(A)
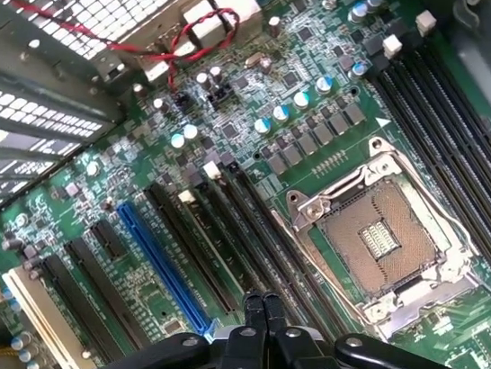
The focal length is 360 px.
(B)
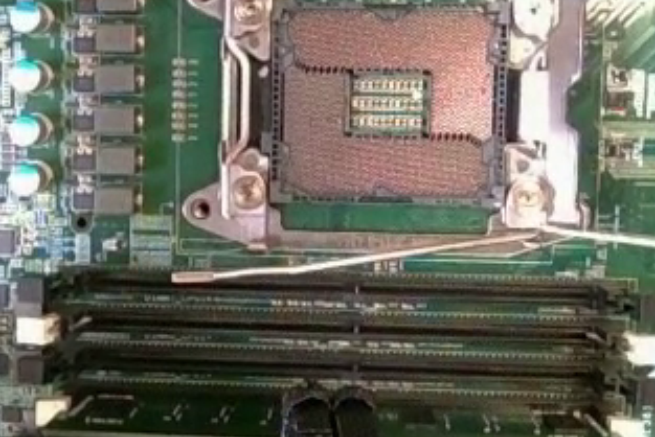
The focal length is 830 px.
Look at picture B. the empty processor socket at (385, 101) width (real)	5.8 centimeters
